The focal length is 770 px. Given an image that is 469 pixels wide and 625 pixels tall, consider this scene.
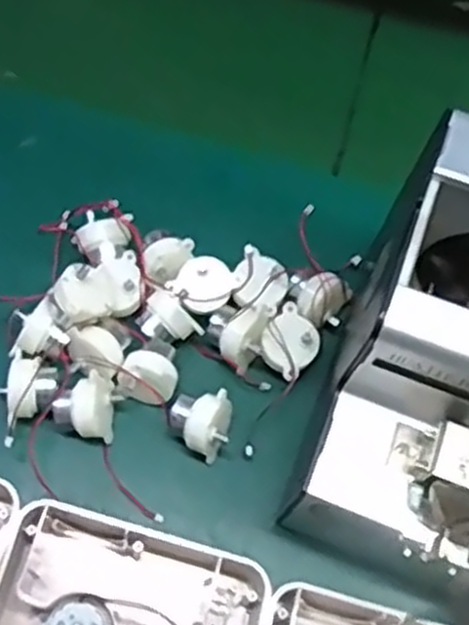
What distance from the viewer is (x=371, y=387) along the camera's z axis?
1.208 ft

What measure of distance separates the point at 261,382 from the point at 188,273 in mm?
76

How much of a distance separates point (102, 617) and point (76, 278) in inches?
6.91

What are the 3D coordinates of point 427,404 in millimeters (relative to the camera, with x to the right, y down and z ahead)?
(89, 43, 368)

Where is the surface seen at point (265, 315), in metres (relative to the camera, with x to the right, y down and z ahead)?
(0.017, 0.002, 0.440)

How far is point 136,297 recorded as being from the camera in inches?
17.35

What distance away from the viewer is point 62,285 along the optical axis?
1.358 ft

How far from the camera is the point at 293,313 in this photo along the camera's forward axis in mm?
445

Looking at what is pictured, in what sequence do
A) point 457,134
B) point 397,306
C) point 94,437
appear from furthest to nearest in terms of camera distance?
point 94,437
point 457,134
point 397,306

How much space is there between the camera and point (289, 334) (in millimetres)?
439

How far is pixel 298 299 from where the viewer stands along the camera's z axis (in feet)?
1.490

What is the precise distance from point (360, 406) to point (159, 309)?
13.3 centimetres

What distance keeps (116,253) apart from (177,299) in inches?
1.92

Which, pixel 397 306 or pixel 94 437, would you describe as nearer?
pixel 397 306

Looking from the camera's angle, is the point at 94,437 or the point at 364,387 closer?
the point at 364,387

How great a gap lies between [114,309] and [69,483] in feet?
0.333

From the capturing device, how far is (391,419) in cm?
36.8

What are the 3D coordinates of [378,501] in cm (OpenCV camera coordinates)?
(6.4, 8.6, 35.5)

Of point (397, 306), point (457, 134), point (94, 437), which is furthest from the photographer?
point (94, 437)

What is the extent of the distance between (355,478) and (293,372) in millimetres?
91

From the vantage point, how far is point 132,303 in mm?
439

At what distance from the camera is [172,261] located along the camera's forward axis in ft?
1.474

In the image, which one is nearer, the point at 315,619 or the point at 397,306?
the point at 397,306
